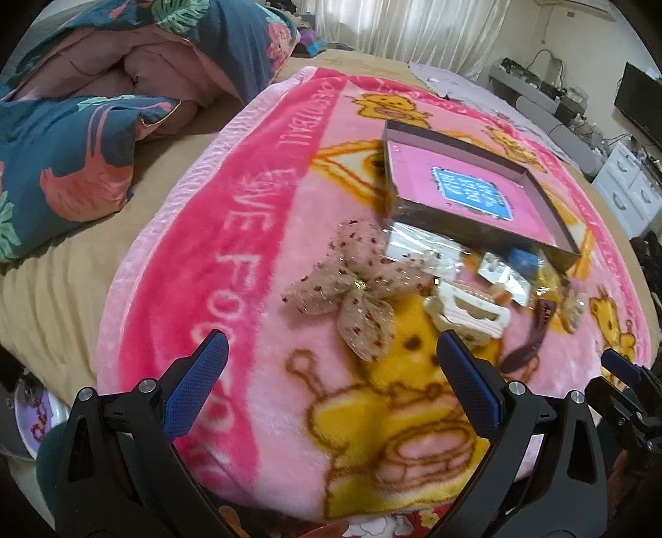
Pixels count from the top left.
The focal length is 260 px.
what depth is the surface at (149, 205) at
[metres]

Roughly 0.263 m from the viewpoint.

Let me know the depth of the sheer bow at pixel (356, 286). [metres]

0.180 m from the camera.

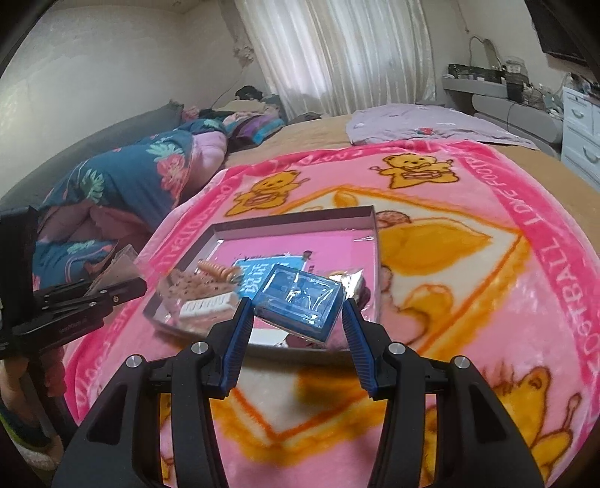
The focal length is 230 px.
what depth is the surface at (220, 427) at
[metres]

Roughly 0.156 m from the viewpoint.

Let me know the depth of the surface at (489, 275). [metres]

0.204 m from the camera.

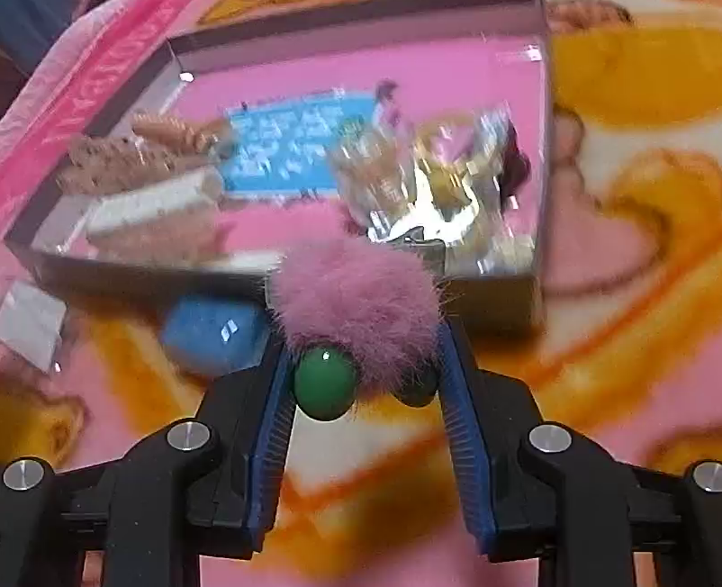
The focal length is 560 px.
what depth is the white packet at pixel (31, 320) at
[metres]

Roughly 0.274 m from the viewpoint.

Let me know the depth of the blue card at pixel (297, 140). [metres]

0.314 m from the camera.

